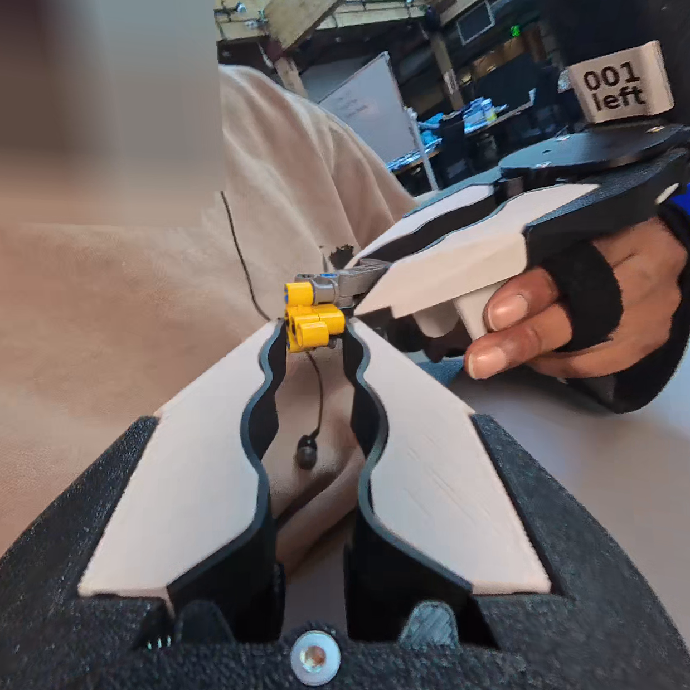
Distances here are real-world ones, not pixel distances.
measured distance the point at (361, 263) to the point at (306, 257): 118 millimetres.
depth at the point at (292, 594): 228 millimetres.
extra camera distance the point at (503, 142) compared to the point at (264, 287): 4517 millimetres.
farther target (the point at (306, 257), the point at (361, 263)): The point at (306, 257).
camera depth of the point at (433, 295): 163 millimetres.
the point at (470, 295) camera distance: 176 millimetres.
